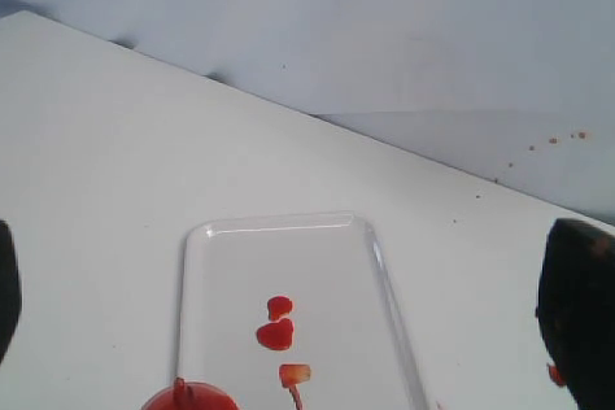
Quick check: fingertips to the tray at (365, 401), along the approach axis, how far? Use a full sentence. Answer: Looking down the gripper's axis, the fingertips are behind the tray at (365, 401) by 29.2 centimetres.
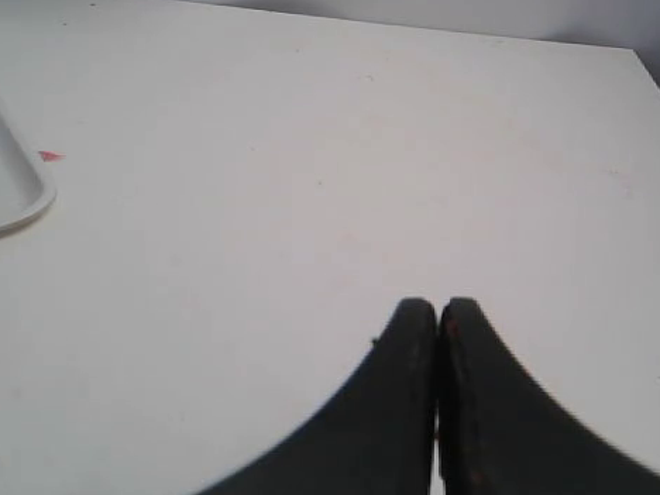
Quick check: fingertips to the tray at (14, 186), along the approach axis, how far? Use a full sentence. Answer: Looking down the gripper's axis, the fingertips are behind the tray at (14, 186) by 28.9 centimetres.
